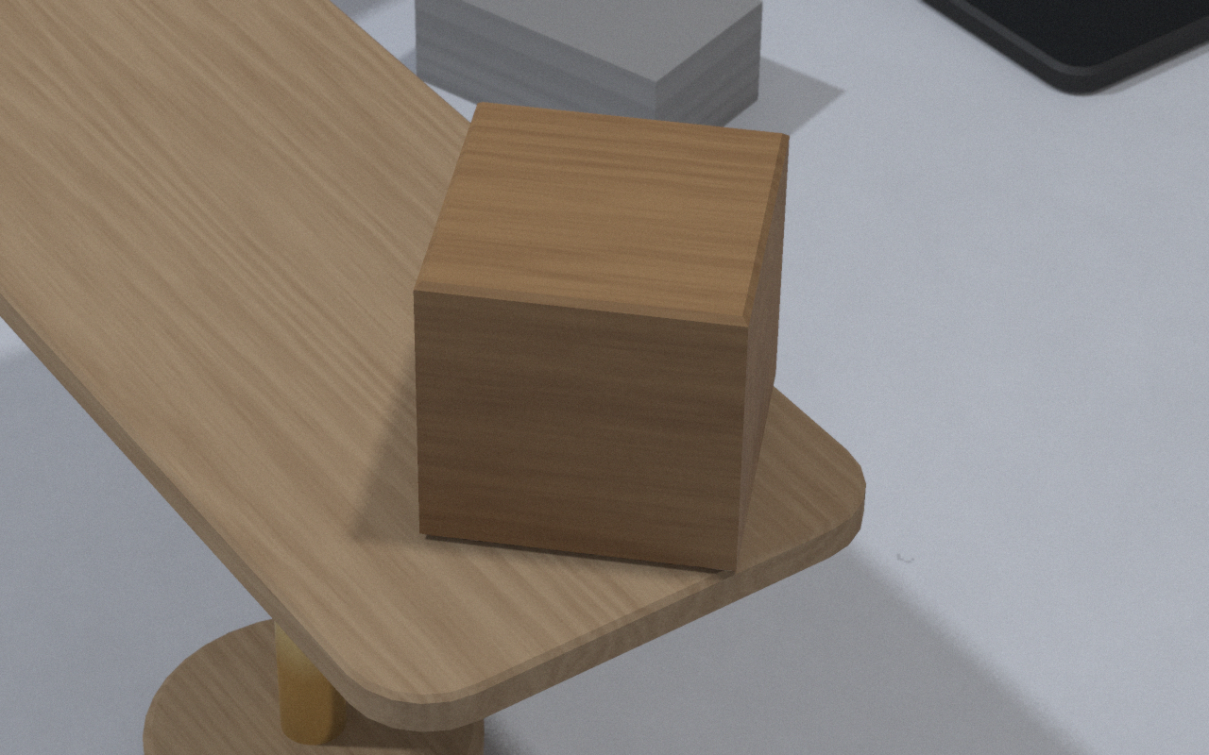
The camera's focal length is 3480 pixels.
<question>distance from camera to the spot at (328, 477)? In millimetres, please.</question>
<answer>574 millimetres.</answer>
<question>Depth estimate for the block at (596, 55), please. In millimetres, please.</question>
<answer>851 millimetres.</answer>
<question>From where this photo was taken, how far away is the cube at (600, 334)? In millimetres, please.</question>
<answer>530 millimetres.</answer>
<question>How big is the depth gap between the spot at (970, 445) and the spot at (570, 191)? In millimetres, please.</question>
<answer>233 millimetres.</answer>
